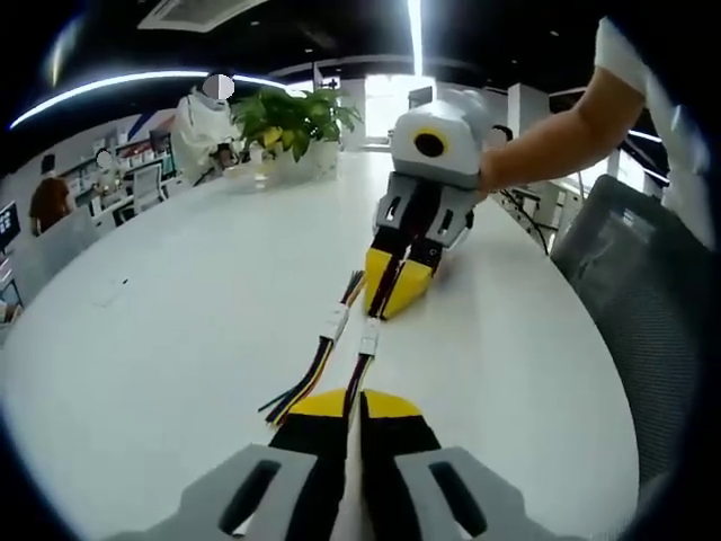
Of the potted plant near [299, 124] and the white JST connector near [368, 335], nearest the camera position is the white JST connector.
The Euclidean distance from the potted plant near [299, 124] to the point at [216, 192] measures 36.7 centimetres.
The distance separating the white table near [169, 338] and the white JST connector near [368, 335] is roughly 17.0 centimetres.
The range from the camera to the point at [500, 395] is 11.8 centimetres.
The distance between the camera and the point at [354, 366] comes out to 14.4 centimetres.
The white table near [169, 338] is at a depth of 15.2 centimetres.
The distance from the camera to the point at [186, 374] is 12.6 centimetres.
A straight line from the point at [156, 255] to the point at [186, 374] would be 28.7 centimetres long.
